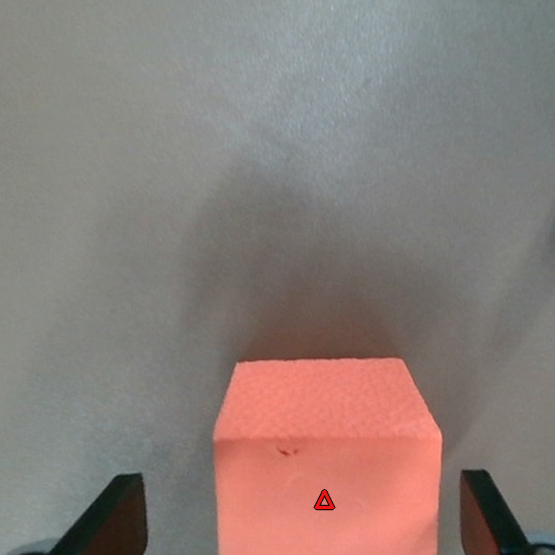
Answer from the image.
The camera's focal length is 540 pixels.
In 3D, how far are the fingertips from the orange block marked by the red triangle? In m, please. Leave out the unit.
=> 0.026
